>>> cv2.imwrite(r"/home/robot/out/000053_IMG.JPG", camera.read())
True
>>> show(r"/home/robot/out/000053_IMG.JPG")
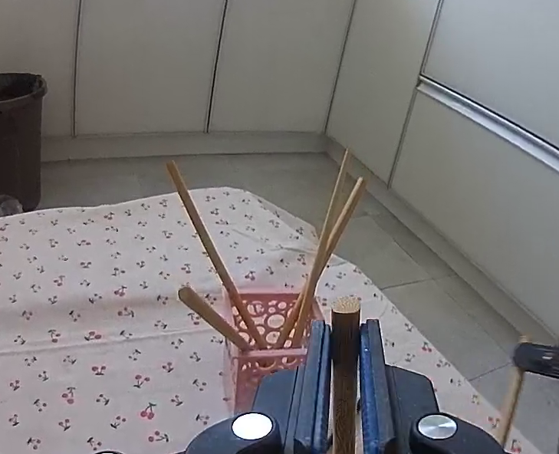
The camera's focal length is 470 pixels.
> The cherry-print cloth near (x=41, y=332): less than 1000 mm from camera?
yes
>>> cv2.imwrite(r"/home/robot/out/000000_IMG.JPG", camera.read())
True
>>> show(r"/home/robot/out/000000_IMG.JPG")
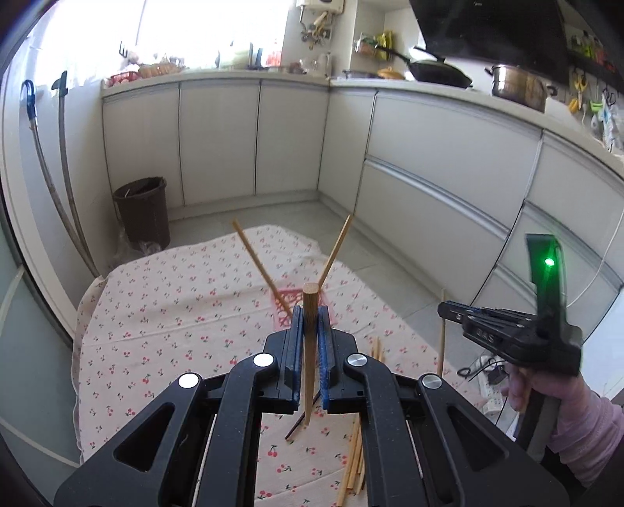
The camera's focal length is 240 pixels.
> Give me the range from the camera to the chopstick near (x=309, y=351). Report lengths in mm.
119
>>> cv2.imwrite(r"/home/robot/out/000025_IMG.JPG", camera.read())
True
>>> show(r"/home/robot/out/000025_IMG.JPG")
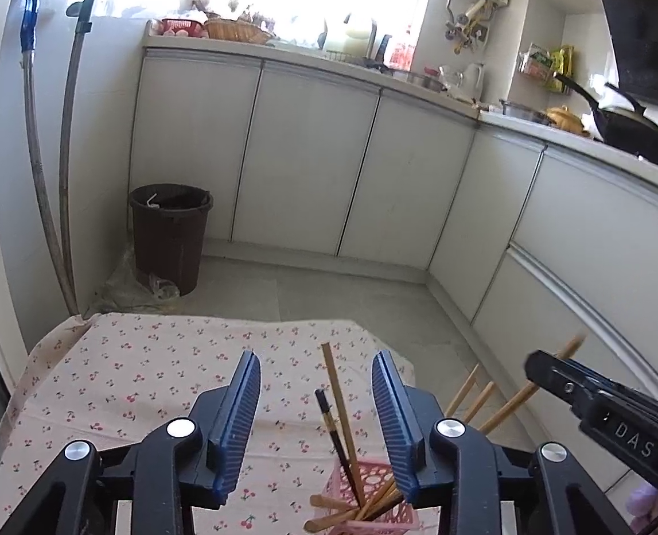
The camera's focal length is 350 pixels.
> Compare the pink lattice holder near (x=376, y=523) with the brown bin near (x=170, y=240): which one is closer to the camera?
pink lattice holder
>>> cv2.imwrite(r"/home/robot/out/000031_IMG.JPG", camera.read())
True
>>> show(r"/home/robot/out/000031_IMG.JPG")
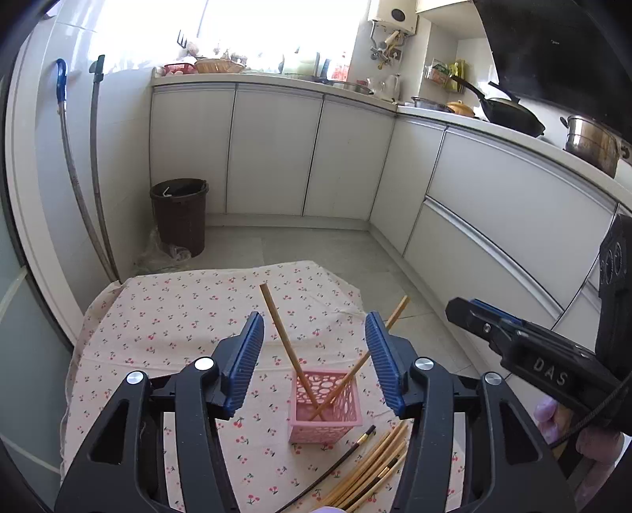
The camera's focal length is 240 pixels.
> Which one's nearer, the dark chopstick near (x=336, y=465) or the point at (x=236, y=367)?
point at (x=236, y=367)
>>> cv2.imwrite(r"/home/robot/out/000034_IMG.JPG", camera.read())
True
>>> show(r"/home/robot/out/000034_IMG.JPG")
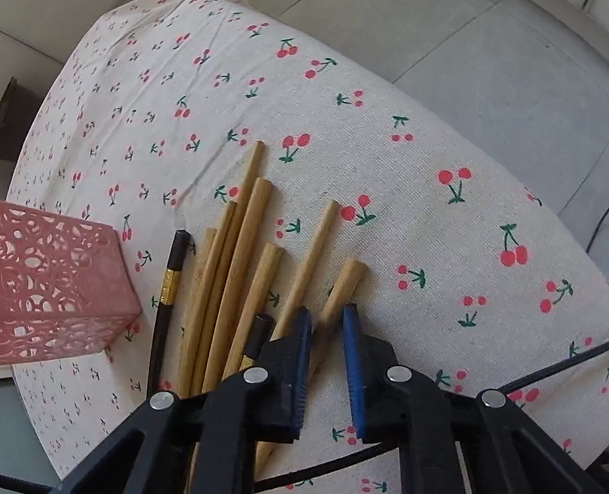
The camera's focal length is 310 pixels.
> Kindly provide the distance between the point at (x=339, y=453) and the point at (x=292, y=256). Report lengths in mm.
97
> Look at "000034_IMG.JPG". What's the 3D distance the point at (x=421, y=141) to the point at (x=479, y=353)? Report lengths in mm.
92
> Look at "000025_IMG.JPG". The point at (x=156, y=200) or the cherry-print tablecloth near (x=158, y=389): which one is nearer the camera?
cherry-print tablecloth near (x=158, y=389)
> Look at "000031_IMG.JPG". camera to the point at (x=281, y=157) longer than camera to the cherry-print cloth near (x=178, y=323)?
yes
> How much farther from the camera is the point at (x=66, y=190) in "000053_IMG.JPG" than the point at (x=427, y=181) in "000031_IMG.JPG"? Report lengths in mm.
234
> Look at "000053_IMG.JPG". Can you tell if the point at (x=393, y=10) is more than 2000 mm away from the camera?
no
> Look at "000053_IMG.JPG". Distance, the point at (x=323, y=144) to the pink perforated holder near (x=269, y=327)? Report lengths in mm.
1258
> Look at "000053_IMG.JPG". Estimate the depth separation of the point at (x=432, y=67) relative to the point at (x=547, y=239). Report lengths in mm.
254
